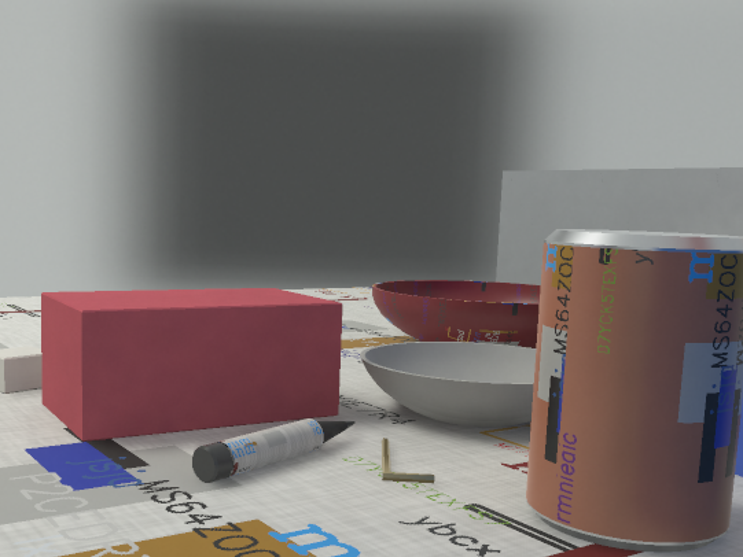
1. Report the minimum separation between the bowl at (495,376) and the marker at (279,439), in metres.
approximately 0.035 m
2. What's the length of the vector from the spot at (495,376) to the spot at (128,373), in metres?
approximately 0.238 m
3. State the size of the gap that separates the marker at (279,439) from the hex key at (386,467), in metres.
approximately 0.017 m
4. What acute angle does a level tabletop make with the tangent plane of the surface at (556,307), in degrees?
approximately 90 degrees
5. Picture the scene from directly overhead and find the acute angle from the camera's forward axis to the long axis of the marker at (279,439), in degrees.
approximately 35 degrees
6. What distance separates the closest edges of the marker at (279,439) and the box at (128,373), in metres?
approximately 0.042 m
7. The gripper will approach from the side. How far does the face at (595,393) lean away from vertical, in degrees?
approximately 0 degrees
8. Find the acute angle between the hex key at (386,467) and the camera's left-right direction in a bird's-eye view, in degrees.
approximately 90 degrees
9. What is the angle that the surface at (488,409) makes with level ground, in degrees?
approximately 43 degrees
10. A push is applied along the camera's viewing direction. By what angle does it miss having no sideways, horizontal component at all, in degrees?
approximately 85 degrees
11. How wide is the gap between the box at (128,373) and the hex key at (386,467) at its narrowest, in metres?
approximately 0.059 m
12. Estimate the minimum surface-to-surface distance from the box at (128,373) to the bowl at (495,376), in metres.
approximately 0.013 m
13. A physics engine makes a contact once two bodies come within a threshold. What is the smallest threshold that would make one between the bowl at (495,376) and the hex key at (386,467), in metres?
approximately 0.036 m
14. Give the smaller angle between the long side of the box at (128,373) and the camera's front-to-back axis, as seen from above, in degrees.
approximately 57 degrees
